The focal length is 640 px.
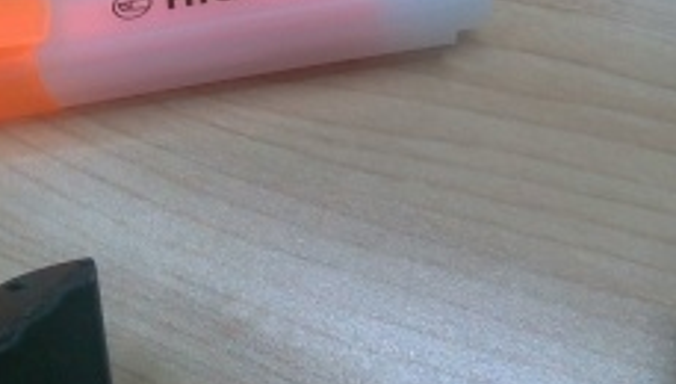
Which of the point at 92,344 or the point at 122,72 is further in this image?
the point at 122,72

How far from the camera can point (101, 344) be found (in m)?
0.082

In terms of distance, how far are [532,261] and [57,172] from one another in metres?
0.085

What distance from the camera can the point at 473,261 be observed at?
0.348 feet

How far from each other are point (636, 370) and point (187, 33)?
0.094 m

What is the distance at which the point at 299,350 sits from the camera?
3.92 inches

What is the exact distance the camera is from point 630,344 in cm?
9.8

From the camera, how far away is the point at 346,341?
100mm

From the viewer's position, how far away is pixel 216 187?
0.115m

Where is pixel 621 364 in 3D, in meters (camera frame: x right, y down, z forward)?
(0.044, 0.027, 0.096)

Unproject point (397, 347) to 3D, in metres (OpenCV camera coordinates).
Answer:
(0.009, 0.024, 0.099)

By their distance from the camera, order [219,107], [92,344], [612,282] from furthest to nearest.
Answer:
[219,107], [612,282], [92,344]

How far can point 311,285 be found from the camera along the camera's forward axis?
105 millimetres

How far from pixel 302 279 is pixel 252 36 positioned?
1.75 inches

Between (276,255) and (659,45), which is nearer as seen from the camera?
(276,255)

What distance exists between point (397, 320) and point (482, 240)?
2.1cm

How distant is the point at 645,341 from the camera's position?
0.098m
